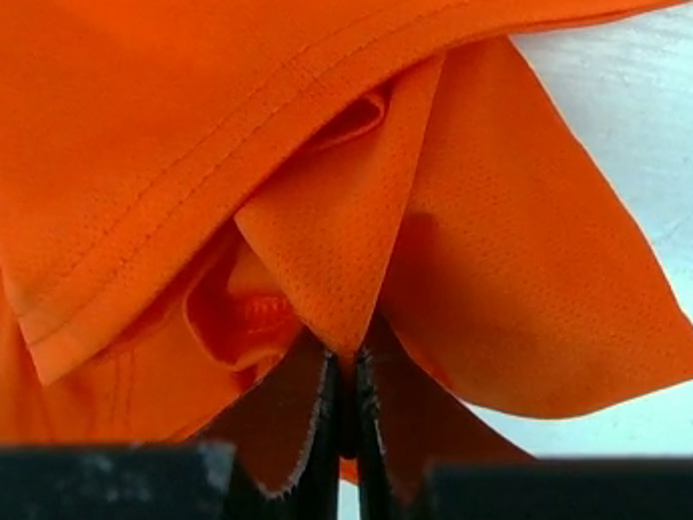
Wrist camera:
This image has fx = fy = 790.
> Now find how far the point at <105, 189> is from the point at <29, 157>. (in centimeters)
~2.2 centimeters
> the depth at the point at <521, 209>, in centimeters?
~17.5 centimeters
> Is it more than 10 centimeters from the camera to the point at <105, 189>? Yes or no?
yes
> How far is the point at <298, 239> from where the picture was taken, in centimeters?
~15.0 centimeters
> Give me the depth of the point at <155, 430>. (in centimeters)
~23.5 centimeters
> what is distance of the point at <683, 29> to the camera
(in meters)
~0.223 meters
